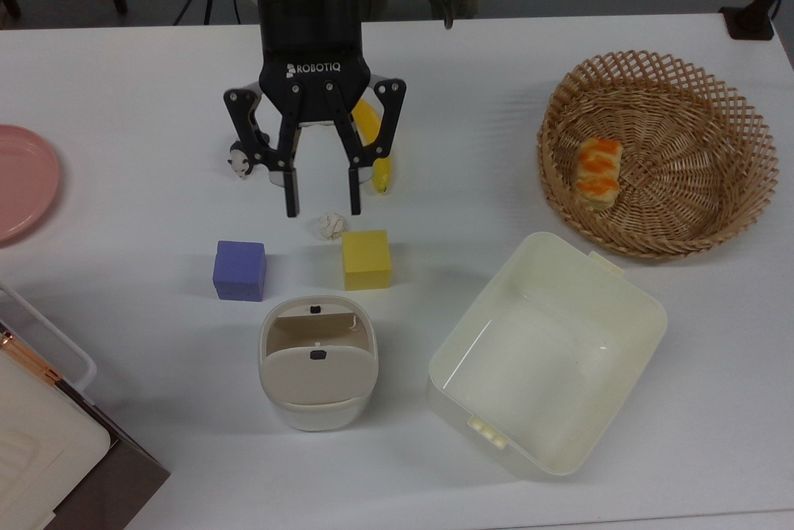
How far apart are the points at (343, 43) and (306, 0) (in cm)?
3.8
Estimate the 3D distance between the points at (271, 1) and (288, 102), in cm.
7.0
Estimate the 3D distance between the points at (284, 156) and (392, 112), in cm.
8.9
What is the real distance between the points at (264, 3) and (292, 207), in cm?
15.0
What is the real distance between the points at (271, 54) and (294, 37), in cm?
3.5
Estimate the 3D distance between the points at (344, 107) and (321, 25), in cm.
6.0
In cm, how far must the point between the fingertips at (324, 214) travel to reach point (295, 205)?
2.4
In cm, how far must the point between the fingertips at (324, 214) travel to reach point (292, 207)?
2.6
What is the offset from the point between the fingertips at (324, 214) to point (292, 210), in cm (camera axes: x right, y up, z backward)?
-2.5, 0.3, 1.0
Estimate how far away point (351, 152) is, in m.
0.495
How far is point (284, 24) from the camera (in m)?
0.451
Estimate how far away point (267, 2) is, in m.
0.456
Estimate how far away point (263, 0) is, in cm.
45.9
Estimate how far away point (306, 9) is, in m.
0.445
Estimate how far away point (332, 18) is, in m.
0.450
